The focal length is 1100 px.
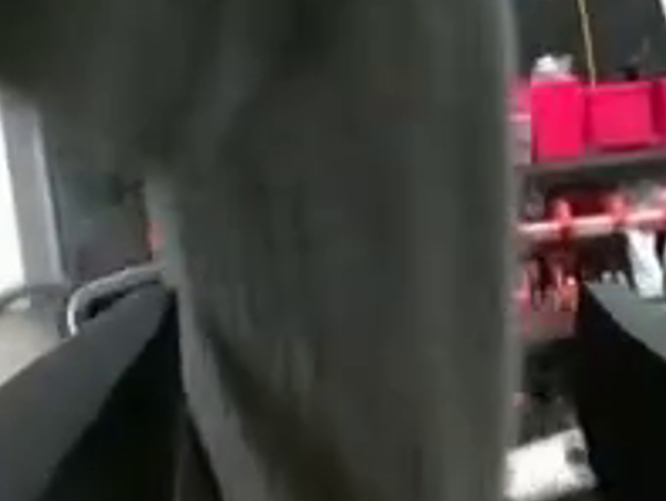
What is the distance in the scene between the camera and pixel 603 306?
0.327 ft

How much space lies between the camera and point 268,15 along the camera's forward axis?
8.3 cm

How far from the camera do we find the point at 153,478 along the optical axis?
9.1 cm

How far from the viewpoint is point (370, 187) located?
3.32 inches

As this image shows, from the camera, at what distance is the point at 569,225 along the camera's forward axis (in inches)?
89.95

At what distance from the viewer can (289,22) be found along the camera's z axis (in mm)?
82

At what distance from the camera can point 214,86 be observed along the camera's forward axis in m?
0.087
